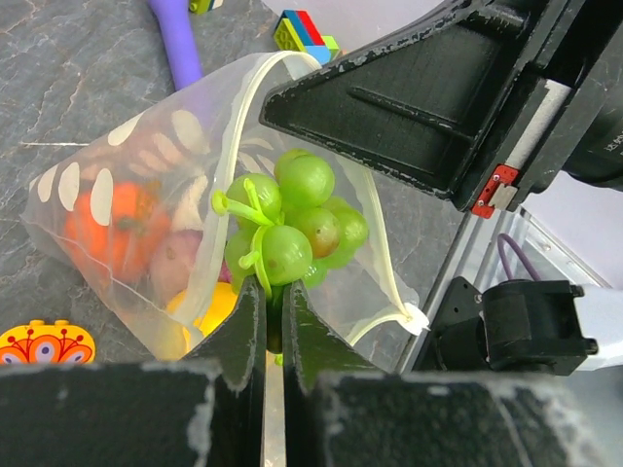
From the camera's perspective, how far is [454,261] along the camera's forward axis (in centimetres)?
54.6

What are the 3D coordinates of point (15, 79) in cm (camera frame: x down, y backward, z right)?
(-14.6, -37.7, -28.1)

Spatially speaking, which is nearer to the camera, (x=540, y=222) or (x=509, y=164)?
(x=509, y=164)

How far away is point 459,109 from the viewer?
0.158m

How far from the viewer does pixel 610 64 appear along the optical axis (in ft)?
0.420

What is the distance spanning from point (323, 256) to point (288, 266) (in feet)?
0.071

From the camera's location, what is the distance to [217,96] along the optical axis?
17.3 cm

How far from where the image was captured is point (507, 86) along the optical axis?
0.144 m

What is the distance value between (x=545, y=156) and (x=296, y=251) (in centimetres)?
8.8

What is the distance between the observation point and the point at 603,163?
6.28 inches

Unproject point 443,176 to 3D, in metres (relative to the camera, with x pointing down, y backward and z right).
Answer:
(-0.022, -0.165, 0.050)

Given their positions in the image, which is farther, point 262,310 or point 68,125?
point 68,125

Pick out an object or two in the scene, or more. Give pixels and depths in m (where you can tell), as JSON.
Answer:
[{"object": "zip-top bag", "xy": [147, 195]}, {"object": "orange pumpkin", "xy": [112, 229]}, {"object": "purple onion", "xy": [176, 268]}, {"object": "green grapes", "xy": [293, 219], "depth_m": 0.142}, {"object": "flat orange patterned toy", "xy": [41, 342], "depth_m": 0.275}]

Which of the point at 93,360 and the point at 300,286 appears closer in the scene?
the point at 300,286

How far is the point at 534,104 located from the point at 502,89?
1.3 centimetres

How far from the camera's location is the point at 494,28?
0.470 feet

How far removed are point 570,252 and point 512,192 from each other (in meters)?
0.624

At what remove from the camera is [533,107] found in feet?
0.449
